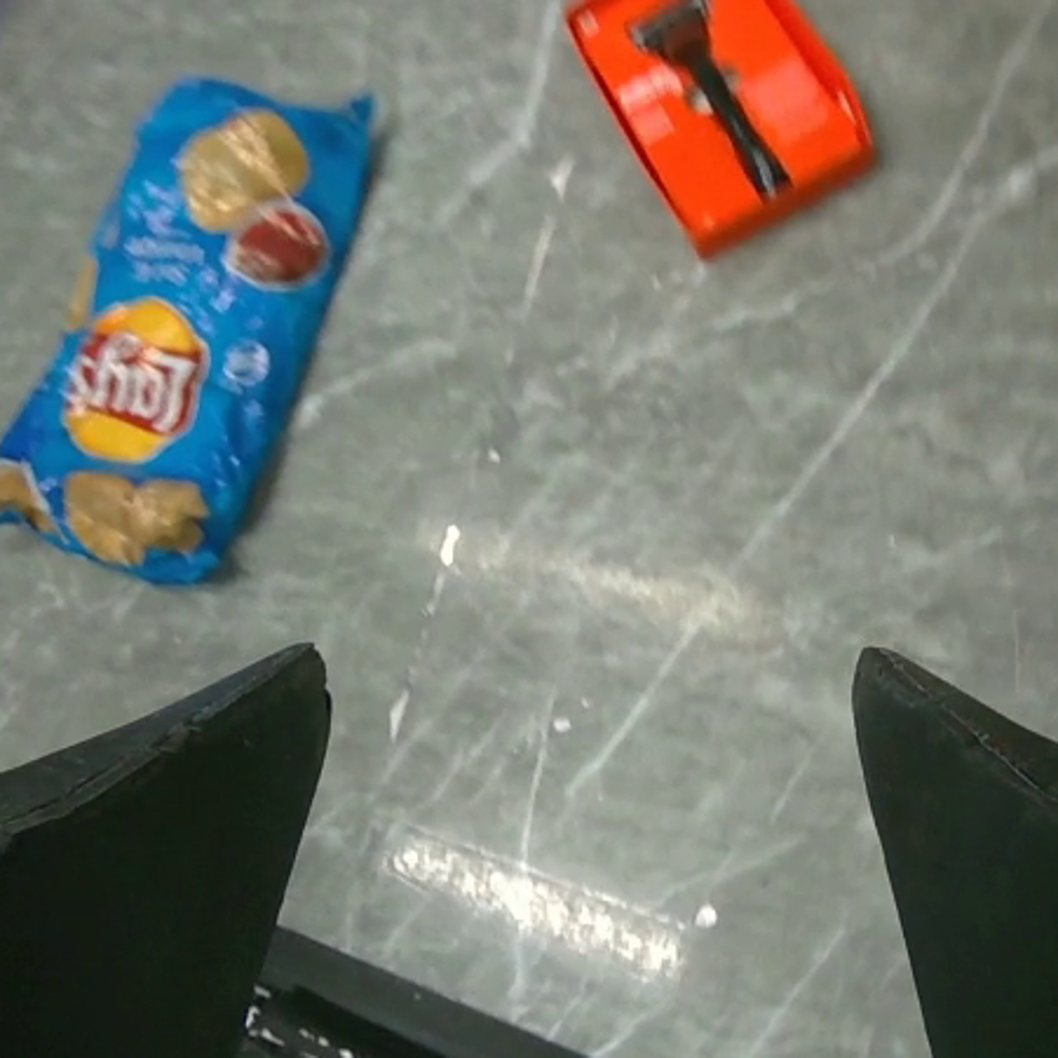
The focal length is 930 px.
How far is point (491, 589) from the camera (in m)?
0.459
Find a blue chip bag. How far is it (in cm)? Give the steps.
Pixel: (167, 444)
Edge pixels: (82, 554), (300, 107)
Apparent size = √((300 - 82)² + (554 - 107)²) = 497 px
Real size ≈ 27.7 cm
Depth = focal length × real size / apparent size = 930 × 27.7 / 497 = 51.8 cm
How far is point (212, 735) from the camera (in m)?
0.108
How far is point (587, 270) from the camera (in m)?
0.484
